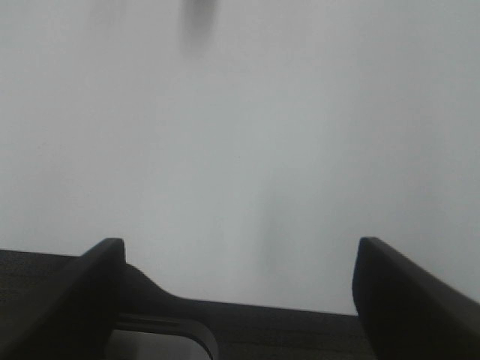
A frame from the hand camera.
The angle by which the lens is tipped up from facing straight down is 9 degrees.
